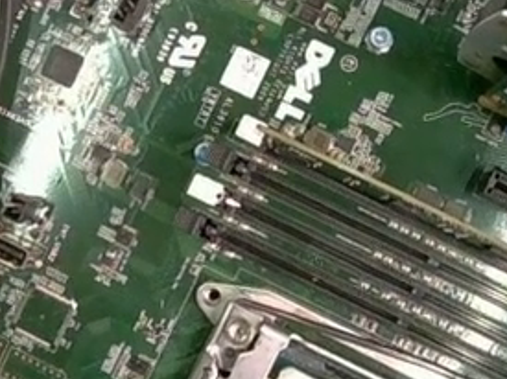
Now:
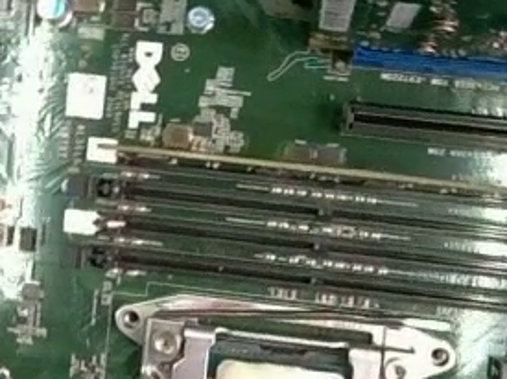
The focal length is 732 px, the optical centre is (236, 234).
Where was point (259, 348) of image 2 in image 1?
[323, 367]
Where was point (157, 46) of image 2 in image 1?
[329, 50]
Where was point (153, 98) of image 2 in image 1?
[308, 97]
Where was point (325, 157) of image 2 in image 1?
[451, 210]
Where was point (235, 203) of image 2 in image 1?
[353, 223]
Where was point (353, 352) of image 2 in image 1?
out of view
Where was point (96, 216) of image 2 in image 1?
[221, 189]
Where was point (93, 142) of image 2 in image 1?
[249, 120]
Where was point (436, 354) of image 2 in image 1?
out of view
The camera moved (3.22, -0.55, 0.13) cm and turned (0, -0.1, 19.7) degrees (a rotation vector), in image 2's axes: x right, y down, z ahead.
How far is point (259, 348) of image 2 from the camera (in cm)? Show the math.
Same point in image 1: (323, 367)
Lens distortion: small
Corrected for the turn = (323, 367) rotated by (0, 0.1, -19.7) degrees = (364, 330)
Parallax in x = 364 − 259 = 105 px
Pixels from centre = 364 − 236 = 128 px
Depth = (focal length × move right − pixels from centre × move ahead) / parallax = (732 × 3.22 − 128 × 0.13) / 105 = (2357.04 − 16.64) / 105 = 2340.4 / 105 = 22.3 cm
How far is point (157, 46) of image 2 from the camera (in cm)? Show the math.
Same point in image 1: (329, 50)
Lens distortion: small
Corrected for the turn = (329, 50) rotated by (0, 0.1, -19.7) degrees = (263, 29)
Parallax in x = 263 − 157 = 106 px
Pixels from centre = 263 − 236 = 27 px
Depth = (focal length × move right − pixels from centre × move ahead) / parallax = (732 × 3.22 − 27 × 0.13) / 106 = (2357.04 − 3.51) / 106 = 2353.53 / 106 = 22.2 cm
